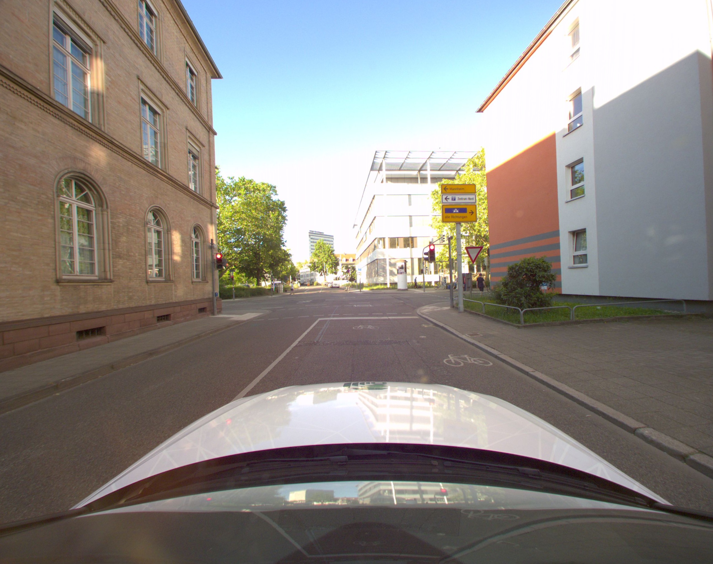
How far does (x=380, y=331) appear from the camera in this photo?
8.38 meters

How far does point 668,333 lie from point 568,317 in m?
2.03

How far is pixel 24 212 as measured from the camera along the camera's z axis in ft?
18.7

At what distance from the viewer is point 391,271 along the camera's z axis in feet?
155

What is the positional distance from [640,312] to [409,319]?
685cm

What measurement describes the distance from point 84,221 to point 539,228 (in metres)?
17.2

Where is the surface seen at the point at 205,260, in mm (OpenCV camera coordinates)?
(-8059, -1032, 13816)

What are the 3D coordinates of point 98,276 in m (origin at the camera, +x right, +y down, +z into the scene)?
(-7.58, -0.12, 7.69)

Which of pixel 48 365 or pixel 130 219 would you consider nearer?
pixel 48 365

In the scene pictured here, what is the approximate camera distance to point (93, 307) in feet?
23.8

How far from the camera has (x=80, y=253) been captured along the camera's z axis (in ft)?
23.9

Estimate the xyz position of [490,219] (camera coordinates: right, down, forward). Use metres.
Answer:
(8.20, -3.79, 16.93)

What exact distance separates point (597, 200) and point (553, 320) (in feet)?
19.1

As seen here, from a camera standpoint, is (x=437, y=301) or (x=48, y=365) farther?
(x=437, y=301)

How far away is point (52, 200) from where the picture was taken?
6.34 metres

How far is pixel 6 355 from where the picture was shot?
5.25 m

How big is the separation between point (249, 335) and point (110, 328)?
3755 millimetres

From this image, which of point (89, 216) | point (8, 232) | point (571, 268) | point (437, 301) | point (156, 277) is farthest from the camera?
point (437, 301)

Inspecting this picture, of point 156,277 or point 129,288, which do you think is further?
point 156,277

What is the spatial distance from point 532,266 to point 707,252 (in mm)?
4194

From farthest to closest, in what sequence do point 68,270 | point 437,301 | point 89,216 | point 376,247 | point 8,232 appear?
1. point 376,247
2. point 437,301
3. point 89,216
4. point 68,270
5. point 8,232

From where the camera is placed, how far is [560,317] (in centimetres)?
774

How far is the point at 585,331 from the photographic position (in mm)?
6553
